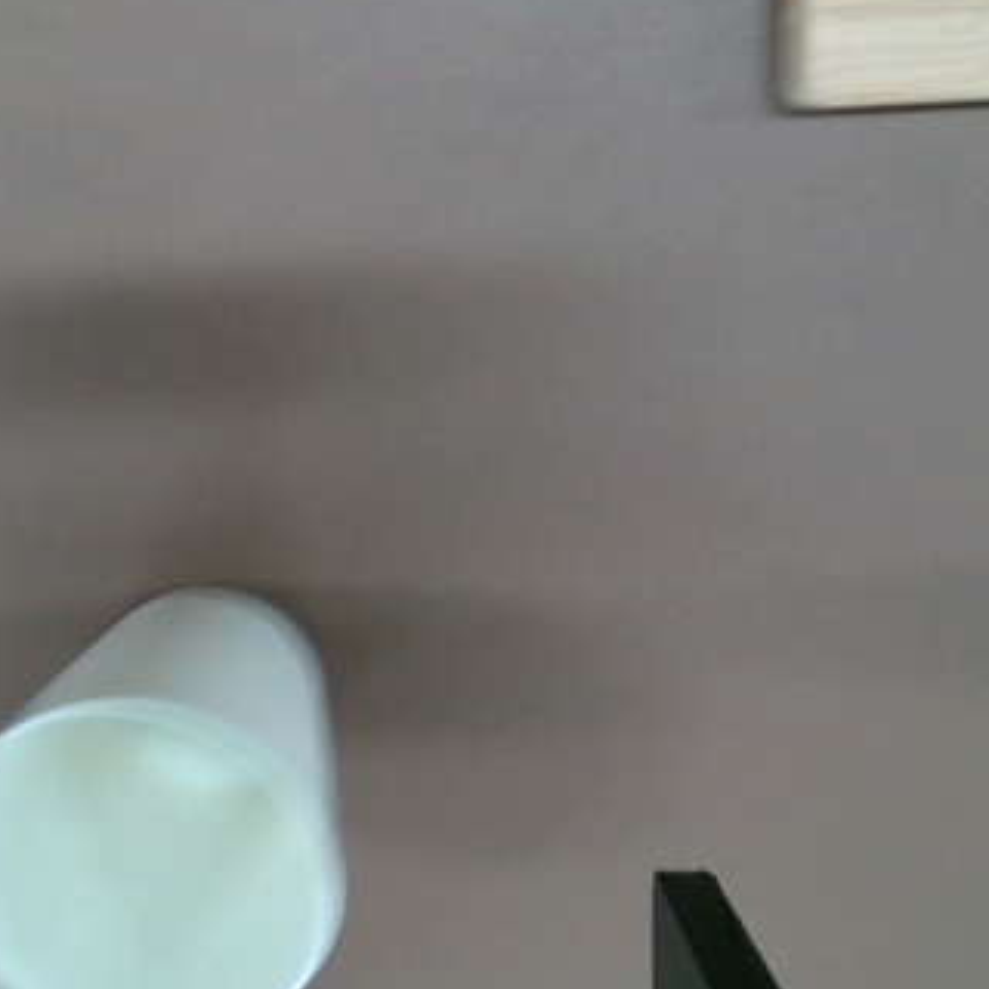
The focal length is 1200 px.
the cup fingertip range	3.8 inches.
